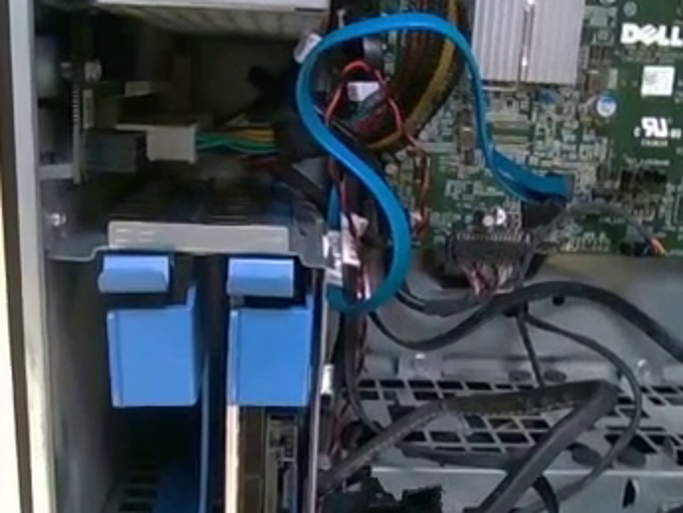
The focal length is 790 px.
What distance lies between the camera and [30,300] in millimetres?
180

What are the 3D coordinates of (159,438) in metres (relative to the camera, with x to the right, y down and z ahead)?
(-0.079, 0.079, 0.333)

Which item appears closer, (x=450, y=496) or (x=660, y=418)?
(x=450, y=496)

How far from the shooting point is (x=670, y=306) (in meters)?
0.37

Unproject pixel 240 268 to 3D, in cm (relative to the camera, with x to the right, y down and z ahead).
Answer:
(-2.5, 0.3, 19.2)

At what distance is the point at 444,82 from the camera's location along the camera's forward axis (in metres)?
0.26

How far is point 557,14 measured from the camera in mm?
317

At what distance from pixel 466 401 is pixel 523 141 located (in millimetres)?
112

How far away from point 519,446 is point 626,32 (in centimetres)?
17.2

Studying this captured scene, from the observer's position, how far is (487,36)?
1.039 feet

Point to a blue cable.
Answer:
(331, 137)

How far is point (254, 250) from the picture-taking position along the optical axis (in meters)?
0.19

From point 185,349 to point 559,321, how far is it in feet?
0.72

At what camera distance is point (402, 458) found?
28.5 cm

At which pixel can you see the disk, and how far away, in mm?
(260,474), 212 mm

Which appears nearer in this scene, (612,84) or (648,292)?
(612,84)

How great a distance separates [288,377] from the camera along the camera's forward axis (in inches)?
7.89

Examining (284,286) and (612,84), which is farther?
(612,84)

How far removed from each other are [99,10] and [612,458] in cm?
22.3
